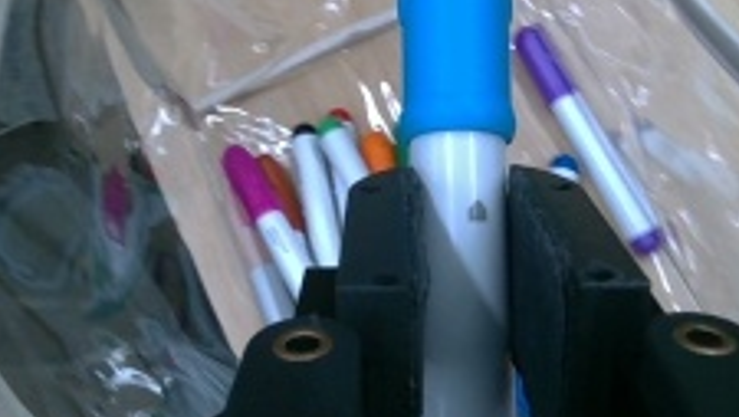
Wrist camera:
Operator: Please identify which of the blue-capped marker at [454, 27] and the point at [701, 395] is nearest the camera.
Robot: the point at [701, 395]
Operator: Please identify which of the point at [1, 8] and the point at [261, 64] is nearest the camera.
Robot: the point at [1, 8]
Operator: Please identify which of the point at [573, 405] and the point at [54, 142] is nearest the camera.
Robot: the point at [573, 405]
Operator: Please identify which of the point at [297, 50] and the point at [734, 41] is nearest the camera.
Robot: the point at [734, 41]
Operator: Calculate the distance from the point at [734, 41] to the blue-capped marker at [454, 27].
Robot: 3.7 inches
